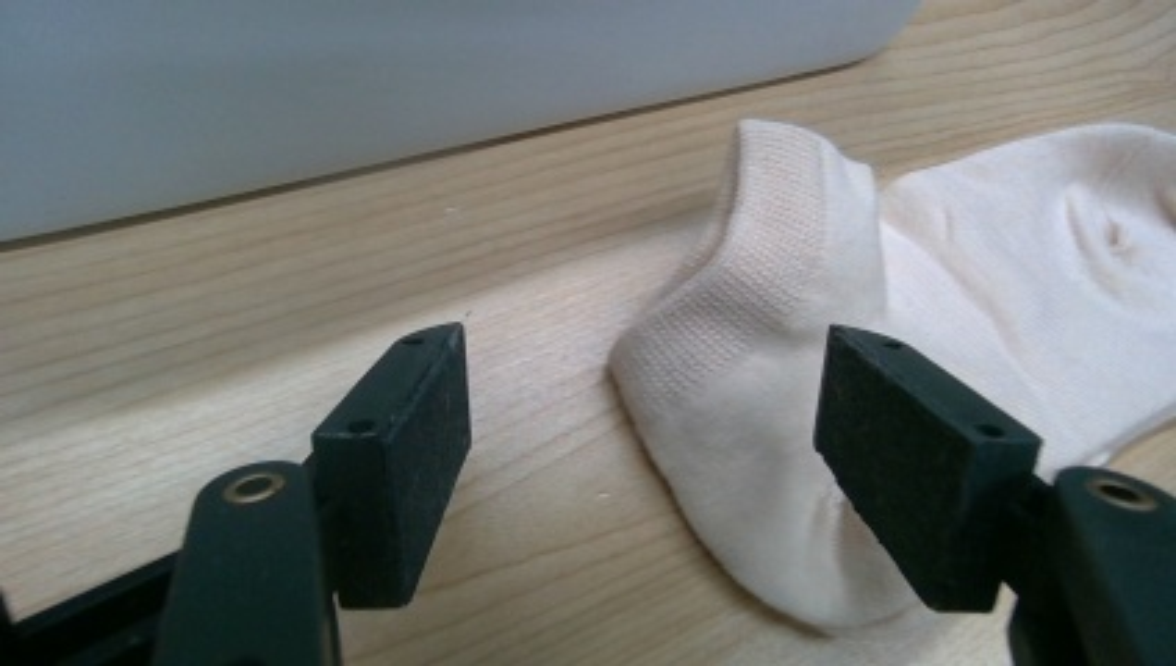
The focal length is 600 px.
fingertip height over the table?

The tips are 1.7 centimetres up.

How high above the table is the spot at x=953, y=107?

It's 0.0 centimetres up.

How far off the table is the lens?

The camera is at 11.5 centimetres.

